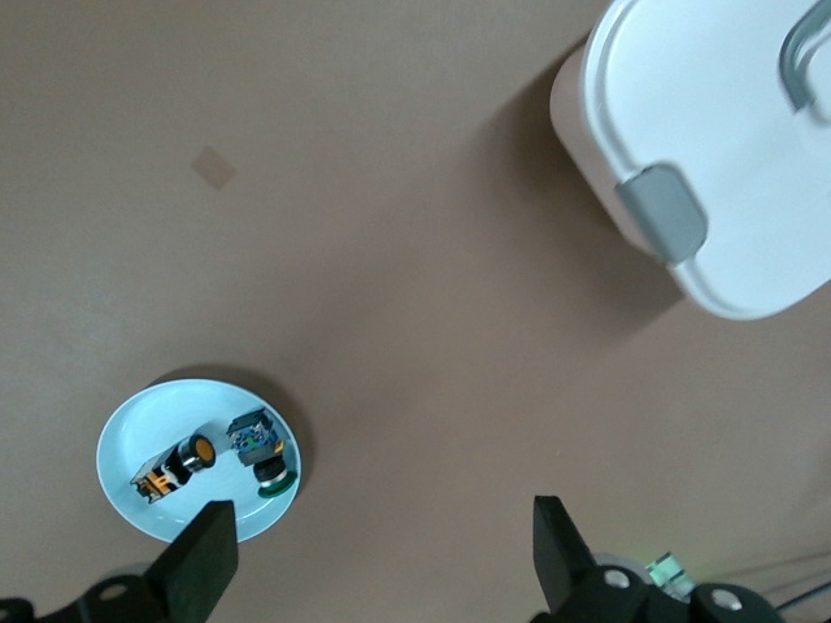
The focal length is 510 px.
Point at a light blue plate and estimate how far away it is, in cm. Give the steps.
Location: (169, 412)
Opposite edges: (98, 462), (299, 458)
Apparent size = sqrt((299 - 98)**2 + (462 - 458)**2) = 201 px
Physical size ~ 18.4 cm
Distance from the camera = focal length * physical size / apparent size = 510 * 18.4 / 201 = 46.7 cm
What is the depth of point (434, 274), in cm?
46.2
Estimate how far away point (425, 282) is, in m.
0.46
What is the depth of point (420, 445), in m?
0.52
